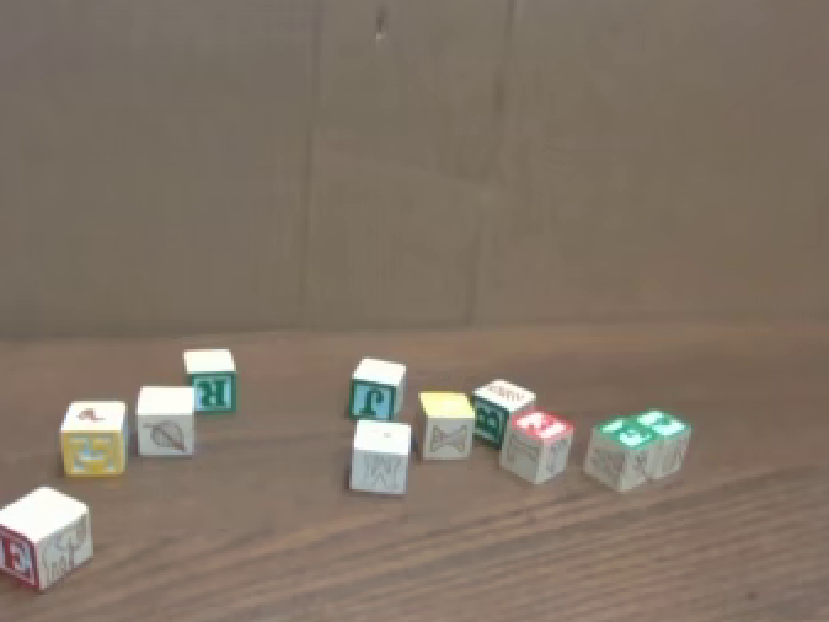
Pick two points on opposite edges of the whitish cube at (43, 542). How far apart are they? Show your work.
Real span ≈ 3.7 cm
Edge pixels: (20, 501), (62, 573)
Span in the image = √((62 − 20)² + (573 − 501)²) = 83 px
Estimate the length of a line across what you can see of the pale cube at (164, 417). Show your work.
Real span ≈ 3.9 cm
Edge pixels: (164, 387), (164, 456)
Span in the image = 456 − 387 = 69 px
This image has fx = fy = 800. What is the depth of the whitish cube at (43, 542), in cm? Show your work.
Depth = focal length × real span ÷ span in the image = 800 × 3.7 ÷ 83 = 35.7 cm
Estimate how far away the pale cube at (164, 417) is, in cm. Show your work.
Depth = focal length × real span ÷ span in the image = 800 × 3.9 ÷ 69 = 45.2 cm
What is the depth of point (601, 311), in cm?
72.6
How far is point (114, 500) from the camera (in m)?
0.412
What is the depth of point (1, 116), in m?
0.511
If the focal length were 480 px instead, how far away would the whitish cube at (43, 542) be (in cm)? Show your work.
Depth = focal length × real span ÷ span in the image = 480 × 3.7 ÷ 83 = 21.4 cm
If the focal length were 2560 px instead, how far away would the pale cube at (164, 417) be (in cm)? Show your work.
Depth = focal length × real span ÷ span in the image = 2560 × 3.9 ÷ 69 = 144.7 cm
